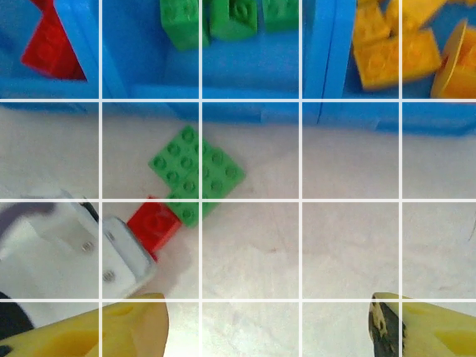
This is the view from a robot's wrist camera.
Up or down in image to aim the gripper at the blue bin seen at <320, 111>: up
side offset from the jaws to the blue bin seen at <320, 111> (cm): 3.8 right
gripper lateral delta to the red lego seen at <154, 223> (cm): 8.9 left
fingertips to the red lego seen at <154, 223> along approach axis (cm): 15.4
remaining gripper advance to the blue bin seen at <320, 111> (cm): 16.1
